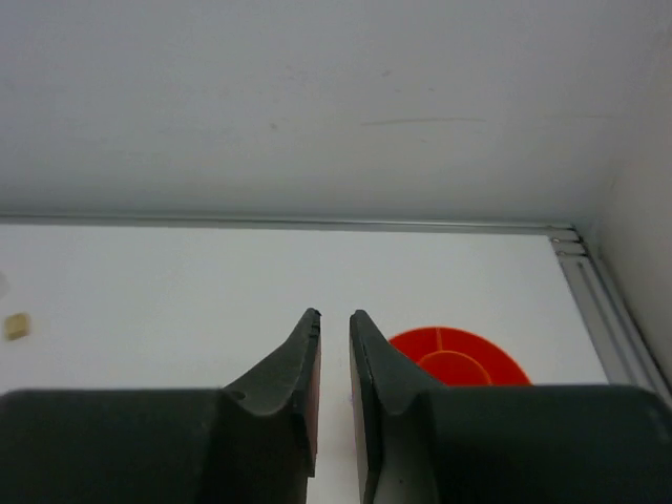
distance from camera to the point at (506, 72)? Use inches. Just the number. 20.7
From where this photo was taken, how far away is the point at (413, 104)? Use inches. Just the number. 22.3
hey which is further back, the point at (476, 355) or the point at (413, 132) point at (413, 132)
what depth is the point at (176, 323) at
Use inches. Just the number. 20.3
